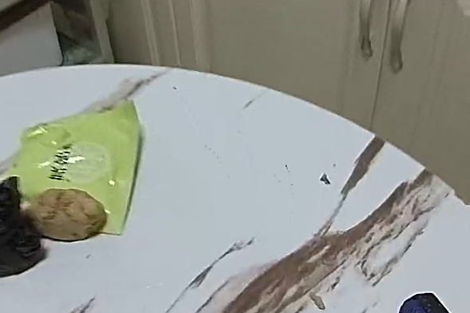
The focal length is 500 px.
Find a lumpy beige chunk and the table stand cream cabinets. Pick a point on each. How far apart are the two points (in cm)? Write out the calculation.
Lumpy beige chunk: at (72, 214), depth: about 22.8 cm
Table stand cream cabinets: at (432, 18), depth: about 50.8 cm
Difference in the image plane: about 38.8 cm
Depth difference = 50.8 - 22.8 = 28.0 cm
Total distance = sqrt(difference in the image plane^2 + depth difference^2) = sqrt(38.8^2 + 28.0^2) = 47.8 cm
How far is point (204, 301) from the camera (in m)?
0.207
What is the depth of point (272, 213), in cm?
23.6
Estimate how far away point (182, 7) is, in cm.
85.6
